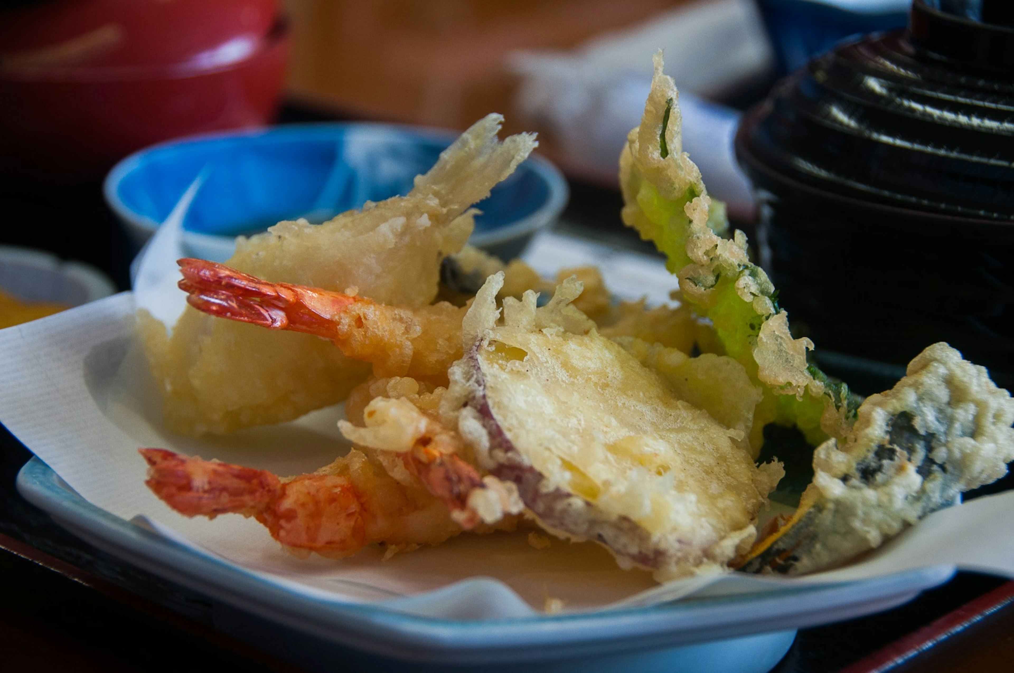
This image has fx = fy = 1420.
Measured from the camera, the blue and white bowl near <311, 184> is 17.6 inches away.
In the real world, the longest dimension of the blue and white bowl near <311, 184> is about 5.5 inches.
